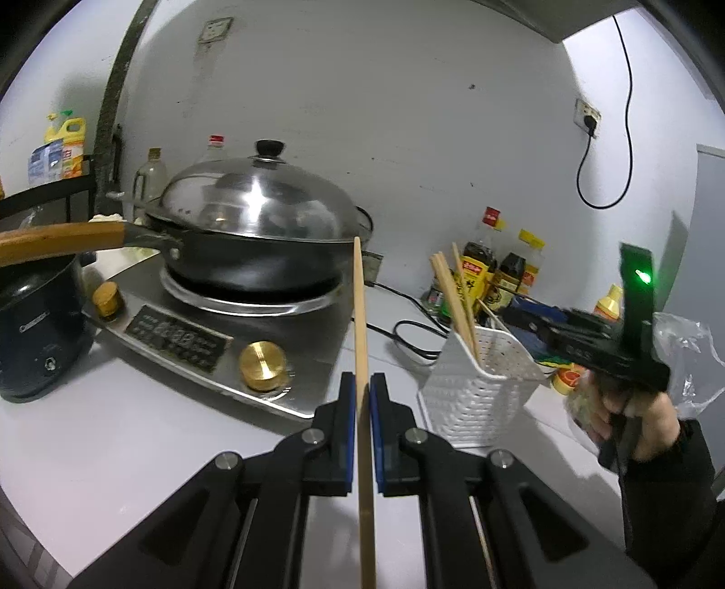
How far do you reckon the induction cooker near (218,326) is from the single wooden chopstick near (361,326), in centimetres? They're about 18.3 cm apart.
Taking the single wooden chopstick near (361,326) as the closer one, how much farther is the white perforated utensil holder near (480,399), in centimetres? Around 9.9 cm, I think.
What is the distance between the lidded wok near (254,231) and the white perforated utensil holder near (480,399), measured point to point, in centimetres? My estimate is 27.5 cm.
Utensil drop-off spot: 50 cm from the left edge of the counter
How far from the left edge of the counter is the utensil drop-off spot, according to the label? The label puts it 50 cm from the left edge of the counter.
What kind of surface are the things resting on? They are resting on a white countertop in a kitchen area.
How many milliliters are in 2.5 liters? 2,500 milliliters
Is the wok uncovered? No, the wok has a lid on it.
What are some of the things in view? A wok, a cooktop, a utensil holder, chopsticks, bottles and a power cord
